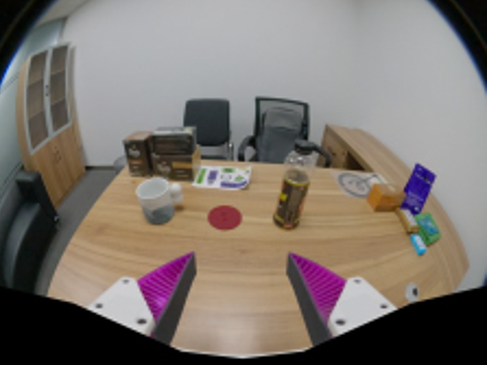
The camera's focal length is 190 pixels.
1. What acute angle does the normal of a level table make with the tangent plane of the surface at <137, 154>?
Around 1 degree
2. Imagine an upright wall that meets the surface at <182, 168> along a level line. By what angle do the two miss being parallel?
Around 2 degrees
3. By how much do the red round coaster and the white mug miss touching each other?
Around 7.6cm
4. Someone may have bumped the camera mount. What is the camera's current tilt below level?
Around 34 degrees
